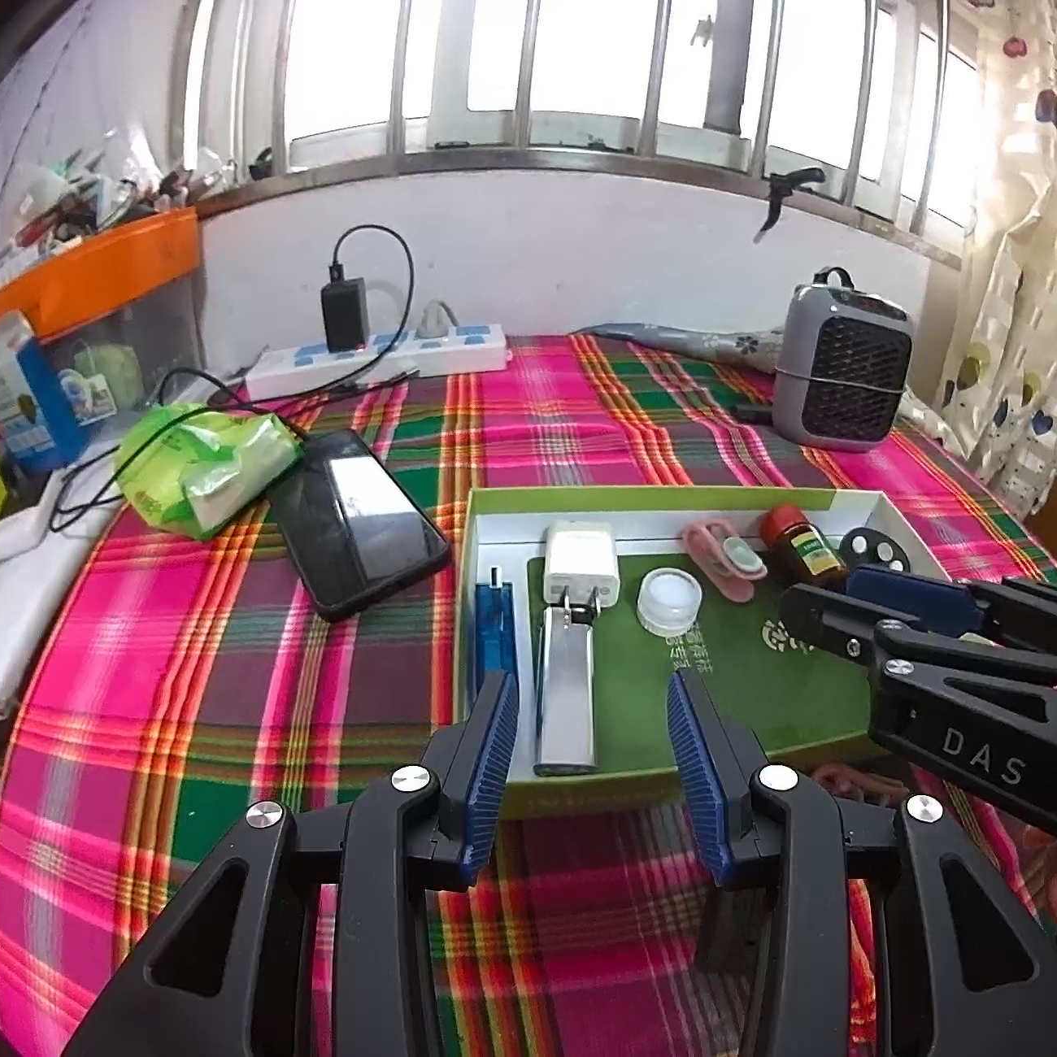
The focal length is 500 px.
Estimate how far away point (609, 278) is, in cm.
51.3
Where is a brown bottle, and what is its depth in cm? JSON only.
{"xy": [794, 541], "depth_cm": 23.3}
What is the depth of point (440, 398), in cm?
38.7
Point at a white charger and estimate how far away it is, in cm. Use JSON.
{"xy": [578, 552], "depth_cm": 22.4}
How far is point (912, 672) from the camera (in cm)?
8.9
